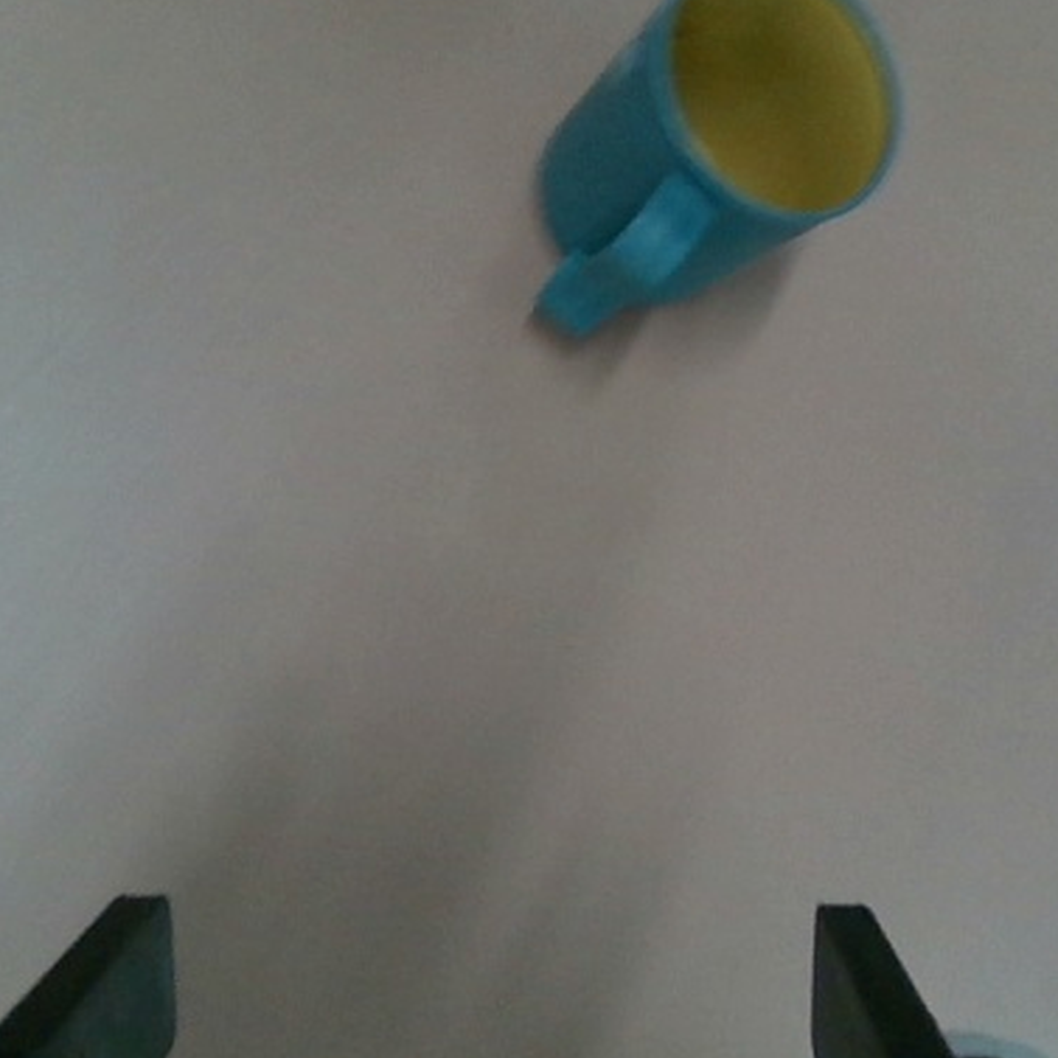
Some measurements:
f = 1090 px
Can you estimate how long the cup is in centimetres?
Roughly 11.4 cm
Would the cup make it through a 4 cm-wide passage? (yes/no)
No
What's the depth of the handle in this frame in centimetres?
Roughly 32.2 cm
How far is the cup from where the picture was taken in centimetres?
Roughly 34.3 cm
